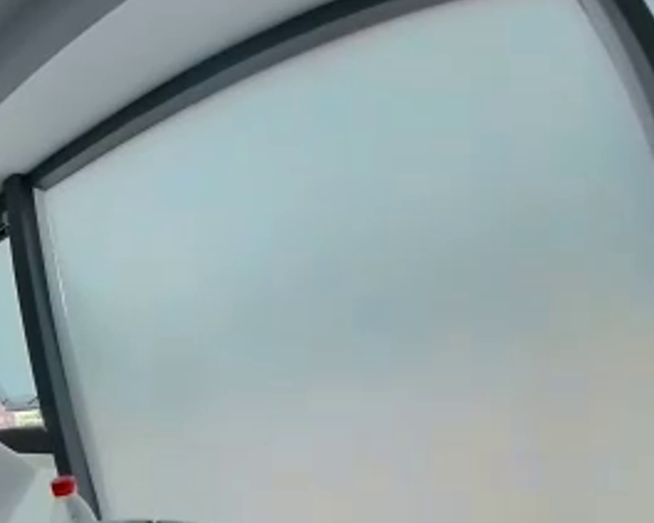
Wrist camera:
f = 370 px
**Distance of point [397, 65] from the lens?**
~88.9 centimetres.

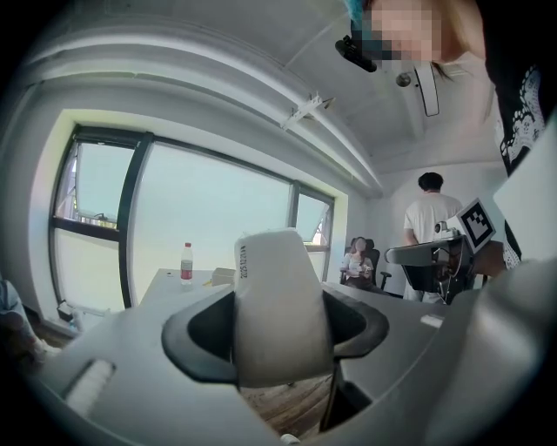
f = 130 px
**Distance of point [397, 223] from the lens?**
~200.5 centimetres.

